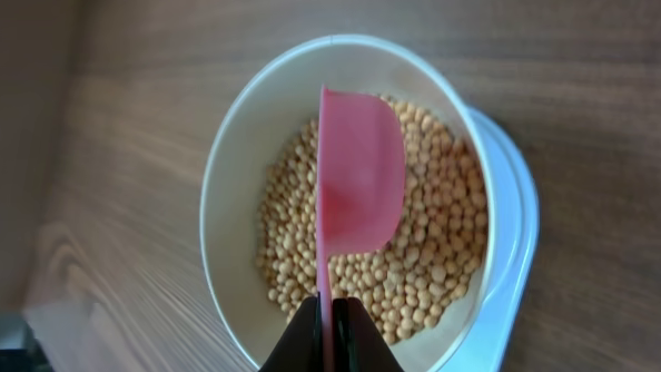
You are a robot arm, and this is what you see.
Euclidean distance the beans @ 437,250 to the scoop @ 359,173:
8 centimetres
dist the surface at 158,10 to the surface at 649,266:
58 centimetres
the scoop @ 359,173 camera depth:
12 centimetres
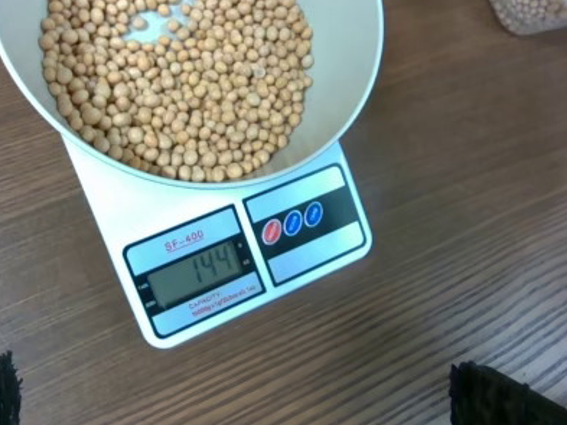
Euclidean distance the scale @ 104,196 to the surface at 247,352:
12 centimetres
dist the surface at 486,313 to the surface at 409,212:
9 centimetres
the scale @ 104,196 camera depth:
24 centimetres
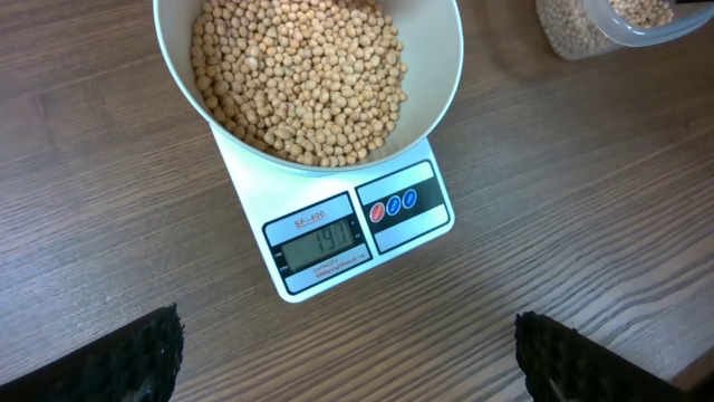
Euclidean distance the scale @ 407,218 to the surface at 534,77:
20 centimetres
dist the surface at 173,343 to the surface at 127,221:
19 centimetres
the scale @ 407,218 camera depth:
28 centimetres
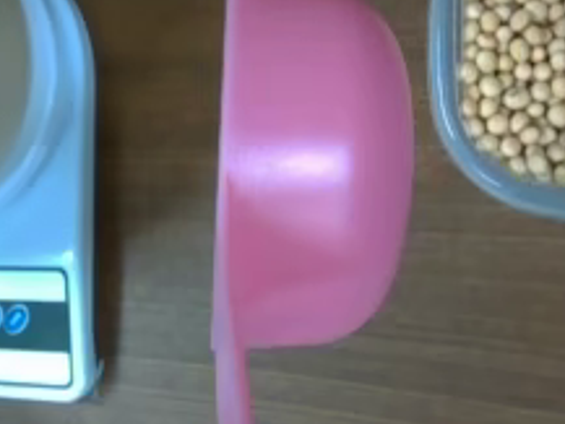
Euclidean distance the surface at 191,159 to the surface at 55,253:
7 centimetres
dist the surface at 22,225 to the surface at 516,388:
23 centimetres
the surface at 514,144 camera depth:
28 centimetres
